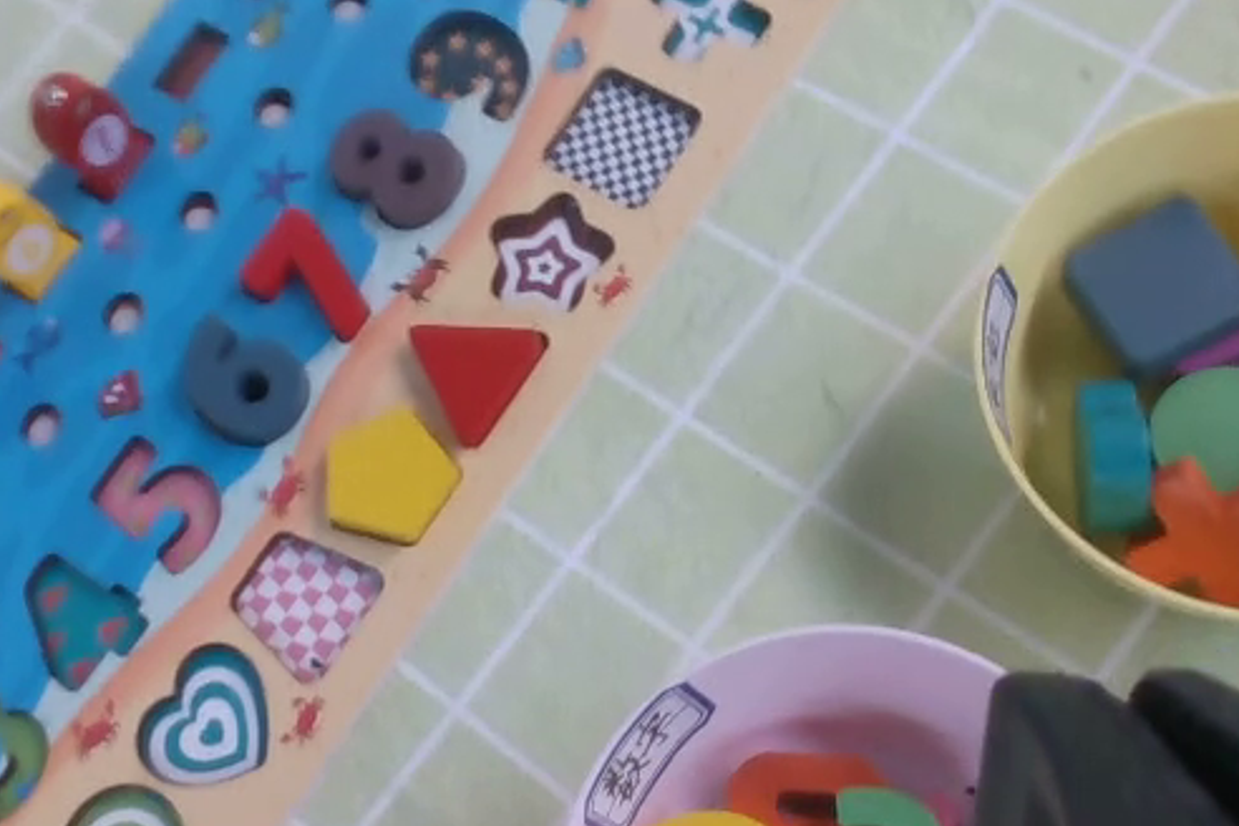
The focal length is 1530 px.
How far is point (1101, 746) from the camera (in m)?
0.099
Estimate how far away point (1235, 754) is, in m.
0.100
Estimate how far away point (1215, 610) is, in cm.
30.5
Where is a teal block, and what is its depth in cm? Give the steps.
Location: (1111, 459)
Endpoints: (1115, 381), (1115, 532)
Size in pixels = 532 - 381 = 151 px
Actual size ≈ 3.4 cm
Distance from the camera = focal length · actual size / size in pixels = 1530 · 3.4 / 151 = 34.5 cm
